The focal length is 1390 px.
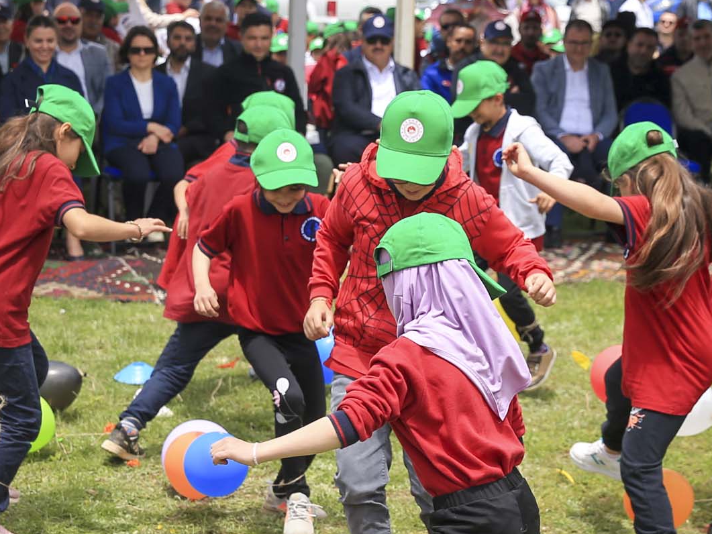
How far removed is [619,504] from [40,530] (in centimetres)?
253

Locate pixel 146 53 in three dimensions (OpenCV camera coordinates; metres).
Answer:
(-1.70, -1.73, 11.45)

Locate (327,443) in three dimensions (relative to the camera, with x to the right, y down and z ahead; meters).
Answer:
(-0.07, 0.42, 3.31)

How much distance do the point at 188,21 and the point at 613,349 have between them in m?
6.94

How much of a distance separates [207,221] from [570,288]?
15.8 feet

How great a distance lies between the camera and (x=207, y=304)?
560 cm

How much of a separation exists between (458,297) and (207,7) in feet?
33.7

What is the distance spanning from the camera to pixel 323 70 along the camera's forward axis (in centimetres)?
1363

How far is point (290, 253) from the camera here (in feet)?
18.5

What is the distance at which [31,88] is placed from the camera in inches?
447

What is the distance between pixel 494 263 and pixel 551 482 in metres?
2.02

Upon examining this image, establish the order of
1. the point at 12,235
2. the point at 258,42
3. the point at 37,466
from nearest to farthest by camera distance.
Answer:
the point at 12,235
the point at 37,466
the point at 258,42

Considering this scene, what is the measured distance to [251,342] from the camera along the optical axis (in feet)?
19.2

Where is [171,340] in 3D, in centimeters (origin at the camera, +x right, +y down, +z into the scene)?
(-84, 34, 638)

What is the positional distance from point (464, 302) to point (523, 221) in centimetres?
481

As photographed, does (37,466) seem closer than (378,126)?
Yes

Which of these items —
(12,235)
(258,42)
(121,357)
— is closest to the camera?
(12,235)

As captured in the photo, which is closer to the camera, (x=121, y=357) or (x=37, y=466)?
(x=37, y=466)

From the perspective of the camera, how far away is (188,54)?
40.4ft

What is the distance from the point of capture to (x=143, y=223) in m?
5.06

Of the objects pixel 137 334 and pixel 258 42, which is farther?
pixel 258 42

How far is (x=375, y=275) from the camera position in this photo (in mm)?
4612

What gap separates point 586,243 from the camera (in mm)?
12342
